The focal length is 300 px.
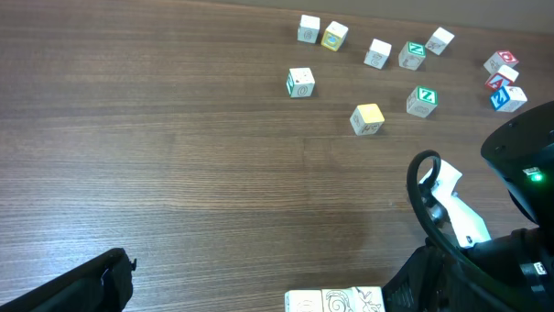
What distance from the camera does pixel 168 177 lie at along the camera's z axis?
1.116 ft

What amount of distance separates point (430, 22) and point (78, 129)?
0.63m

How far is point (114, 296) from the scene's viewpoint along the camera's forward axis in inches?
3.39

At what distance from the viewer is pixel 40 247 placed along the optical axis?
0.28 m

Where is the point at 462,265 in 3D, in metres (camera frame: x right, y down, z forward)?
(0.049, 0.029, 0.077)

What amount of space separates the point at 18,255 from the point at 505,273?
40.9 cm

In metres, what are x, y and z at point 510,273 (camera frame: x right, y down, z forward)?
(0.156, 0.079, 0.197)

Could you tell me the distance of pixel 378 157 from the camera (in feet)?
1.31

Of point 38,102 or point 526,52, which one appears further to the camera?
point 526,52

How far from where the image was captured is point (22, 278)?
269mm

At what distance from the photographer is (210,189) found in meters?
0.34

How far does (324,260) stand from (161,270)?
16.7 centimetres

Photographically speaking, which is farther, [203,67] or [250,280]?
[203,67]

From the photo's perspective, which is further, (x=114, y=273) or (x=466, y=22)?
(x=466, y=22)

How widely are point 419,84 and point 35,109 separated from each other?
54.8 centimetres

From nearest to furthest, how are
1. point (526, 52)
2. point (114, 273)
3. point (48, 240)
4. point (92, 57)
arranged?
point (114, 273), point (48, 240), point (92, 57), point (526, 52)

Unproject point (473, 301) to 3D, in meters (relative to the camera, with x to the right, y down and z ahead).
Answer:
(0.047, 0.035, 0.070)

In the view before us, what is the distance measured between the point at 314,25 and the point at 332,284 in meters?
0.38

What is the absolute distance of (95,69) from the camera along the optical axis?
0.41m

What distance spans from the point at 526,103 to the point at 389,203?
349mm

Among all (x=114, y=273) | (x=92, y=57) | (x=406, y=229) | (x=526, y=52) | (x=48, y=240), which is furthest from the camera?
(x=526, y=52)

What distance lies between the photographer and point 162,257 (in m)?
0.30

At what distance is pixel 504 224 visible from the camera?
37.4 centimetres
